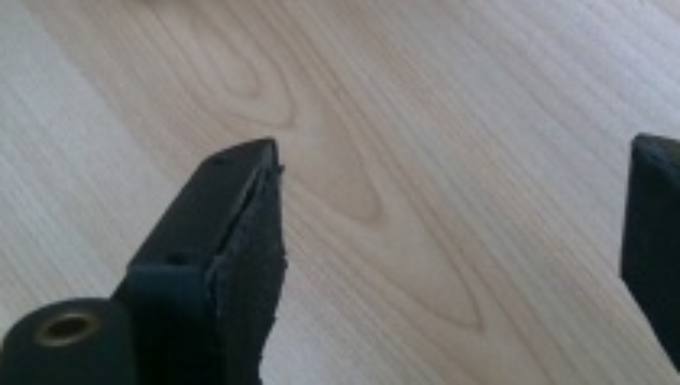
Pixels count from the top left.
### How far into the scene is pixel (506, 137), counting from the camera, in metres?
0.193

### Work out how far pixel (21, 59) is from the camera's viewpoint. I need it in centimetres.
21.6

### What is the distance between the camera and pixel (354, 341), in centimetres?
19.2

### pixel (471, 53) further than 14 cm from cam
yes

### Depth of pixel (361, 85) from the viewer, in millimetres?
201

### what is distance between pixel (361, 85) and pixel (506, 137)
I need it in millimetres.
44

